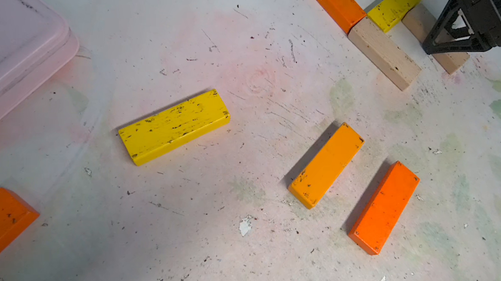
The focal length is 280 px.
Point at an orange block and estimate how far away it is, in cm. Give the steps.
Location: (380, 215)
Edges: (361, 246), (410, 170)
Span in pixels = √((410 − 361)² + (246 − 170)²) = 90 px
Actual span ≈ 8.9 cm
Depth = focal length × actual span / span in pixels = 280 × 8.9 / 90 = 27.7 cm
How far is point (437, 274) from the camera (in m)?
0.275
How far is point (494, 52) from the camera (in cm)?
38.0
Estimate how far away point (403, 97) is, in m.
0.324
